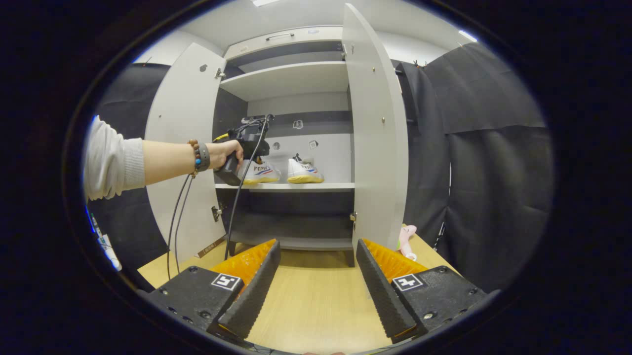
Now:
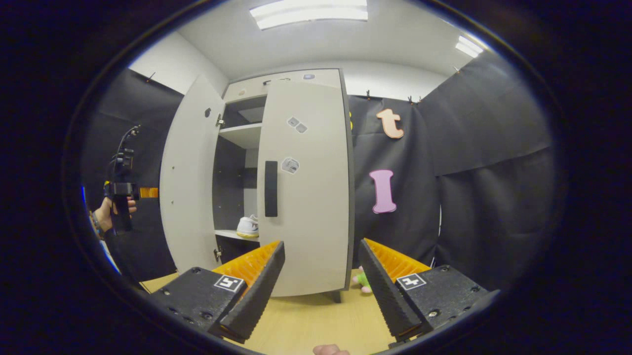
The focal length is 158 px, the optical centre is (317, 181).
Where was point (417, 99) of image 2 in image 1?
[423, 64]
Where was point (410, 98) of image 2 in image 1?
[415, 62]
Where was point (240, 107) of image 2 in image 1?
[241, 62]
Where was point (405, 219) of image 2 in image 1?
[415, 175]
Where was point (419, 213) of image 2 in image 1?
[429, 171]
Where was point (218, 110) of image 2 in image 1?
[218, 66]
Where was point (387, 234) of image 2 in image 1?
hidden
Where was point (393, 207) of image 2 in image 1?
hidden
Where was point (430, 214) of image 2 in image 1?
[440, 173]
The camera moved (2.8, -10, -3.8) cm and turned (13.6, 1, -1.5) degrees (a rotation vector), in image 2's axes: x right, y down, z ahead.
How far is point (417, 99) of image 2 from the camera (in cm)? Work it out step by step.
In image 1: (423, 64)
Lens distortion: too large to triangulate
Depth ≈ 106.4 cm
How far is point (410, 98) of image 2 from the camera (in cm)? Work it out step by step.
In image 1: (415, 62)
Lens distortion: too large to triangulate
Depth ≈ 106.9 cm
